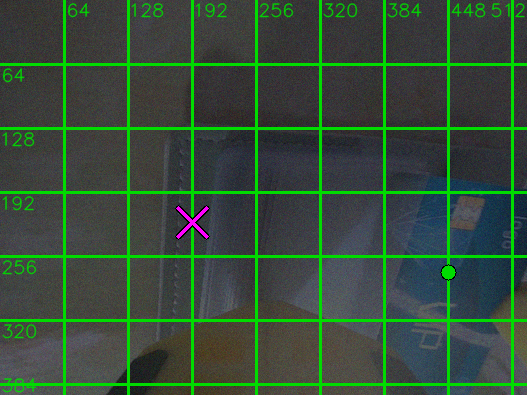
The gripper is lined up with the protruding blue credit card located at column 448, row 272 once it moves 5.9 cm to the right and 0.1 cm up.
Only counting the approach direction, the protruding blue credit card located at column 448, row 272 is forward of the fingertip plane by 1.1 cm.
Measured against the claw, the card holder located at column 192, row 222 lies left.
